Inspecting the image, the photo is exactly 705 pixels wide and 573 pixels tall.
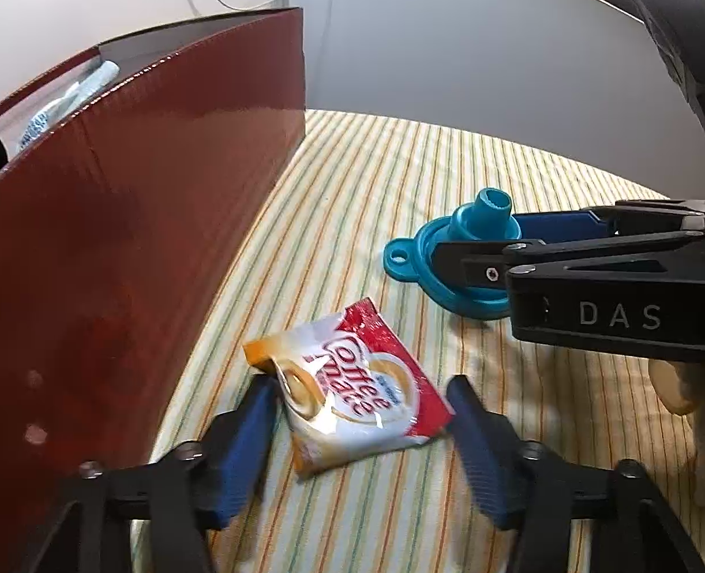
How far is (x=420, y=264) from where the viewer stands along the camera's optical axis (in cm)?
15.4

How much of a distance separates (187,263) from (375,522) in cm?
10.8

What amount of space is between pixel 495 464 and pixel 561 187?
0.23 metres

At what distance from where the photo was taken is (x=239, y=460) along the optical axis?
79mm

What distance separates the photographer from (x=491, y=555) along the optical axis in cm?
8.4

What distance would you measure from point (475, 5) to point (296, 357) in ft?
1.97

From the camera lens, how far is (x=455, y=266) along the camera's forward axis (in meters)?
0.14

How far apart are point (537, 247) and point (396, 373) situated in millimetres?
64

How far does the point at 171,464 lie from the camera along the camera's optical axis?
0.07m

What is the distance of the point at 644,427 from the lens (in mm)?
108

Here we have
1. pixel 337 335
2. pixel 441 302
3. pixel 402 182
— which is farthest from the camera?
pixel 402 182

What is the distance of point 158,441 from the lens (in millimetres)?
105

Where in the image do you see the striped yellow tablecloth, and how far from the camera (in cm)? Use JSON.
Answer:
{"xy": [368, 172], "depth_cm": 21.6}

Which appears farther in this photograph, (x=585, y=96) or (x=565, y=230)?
(x=585, y=96)

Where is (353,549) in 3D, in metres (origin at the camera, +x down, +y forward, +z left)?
(0.081, 0.087, 0.000)

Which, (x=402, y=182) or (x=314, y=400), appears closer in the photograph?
(x=314, y=400)

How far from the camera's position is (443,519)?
9.3 centimetres

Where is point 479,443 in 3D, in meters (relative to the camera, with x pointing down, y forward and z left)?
(0.042, 0.084, -0.034)

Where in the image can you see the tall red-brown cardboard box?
[97,229]
